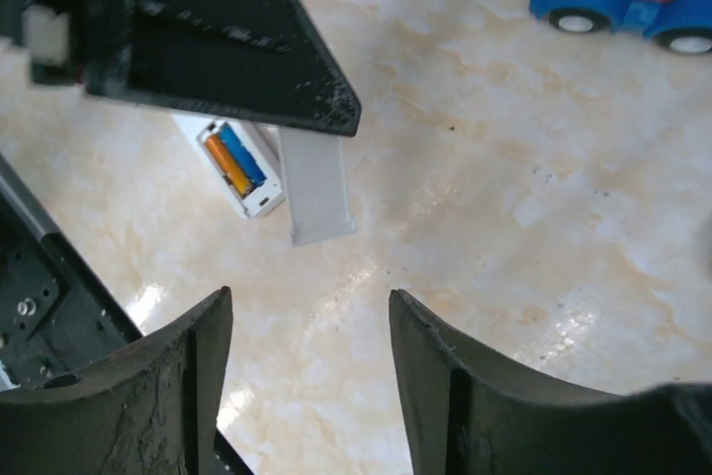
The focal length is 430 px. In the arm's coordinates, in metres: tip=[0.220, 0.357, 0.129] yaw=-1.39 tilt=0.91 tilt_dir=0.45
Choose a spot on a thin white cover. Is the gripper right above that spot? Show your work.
Thin white cover: at (317, 193)
Going straight down, the gripper lands at: (373, 274)
Error right in the image ≈ 0.000 m
Error up in the image ≈ 0.038 m
Image right, in the arm's axes = (cos(yaw), sin(yaw)) = (cos(-1.39), sin(-1.39)) = (0.180, -0.984)
Image up, in the arm's axes = (-sin(yaw), cos(yaw)) = (0.984, 0.180)
Move = error right · image right + error up · image up = 0.000 · (0.180, -0.984) + 0.038 · (0.984, 0.180) = (0.037, 0.007) m
Target = tip + move = (0.220, 0.357) + (0.037, 0.007) = (0.257, 0.364) m
Distance to move = √(0.037² + 0.007²) = 0.038 m
Lined up (within 0.02 m)? 0.038 ≥ 0.02, so no
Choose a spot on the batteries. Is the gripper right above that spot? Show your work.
Batteries: at (233, 163)
Going straight down, the gripper lands at: (373, 274)
Error right in the image ≈ -0.082 m
Error up in the image ≈ 0.067 m
Image right, in the arm's axes = (cos(yaw), sin(yaw)) = (cos(-1.39), sin(-1.39)) = (0.180, -0.984)
Image up, in the arm's axes = (-sin(yaw), cos(yaw)) = (0.984, 0.180)
Move = error right · image right + error up · image up = -0.082 · (0.180, -0.984) + 0.067 · (0.984, 0.180) = (0.051, 0.093) m
Target = tip + move = (0.220, 0.357) + (0.051, 0.093) = (0.271, 0.450) m
Distance to move = √(0.051² + 0.093²) = 0.106 m
Lined up (within 0.02 m)? 0.106 ≥ 0.02, so no
